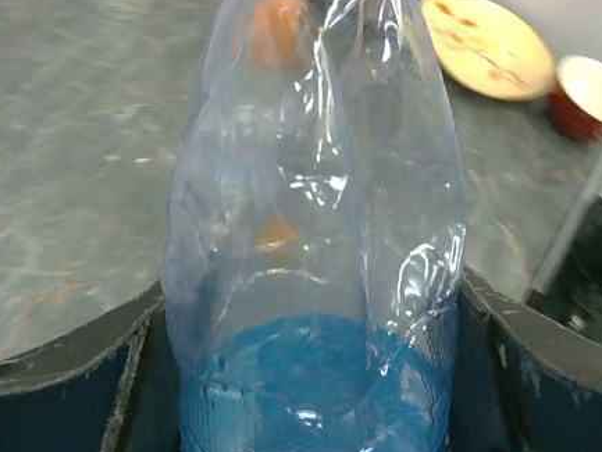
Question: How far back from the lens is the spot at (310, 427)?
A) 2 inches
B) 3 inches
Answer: B)

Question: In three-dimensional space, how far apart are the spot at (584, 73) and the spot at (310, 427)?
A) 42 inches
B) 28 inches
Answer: B)

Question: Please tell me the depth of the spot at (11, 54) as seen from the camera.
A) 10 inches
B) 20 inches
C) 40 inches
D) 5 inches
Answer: B)

